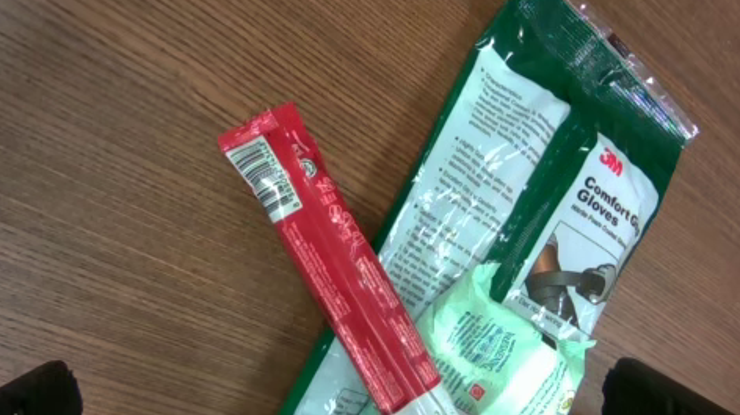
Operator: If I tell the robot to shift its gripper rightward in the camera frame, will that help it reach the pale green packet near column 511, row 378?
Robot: yes
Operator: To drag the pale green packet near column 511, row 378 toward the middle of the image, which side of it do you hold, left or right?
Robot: left
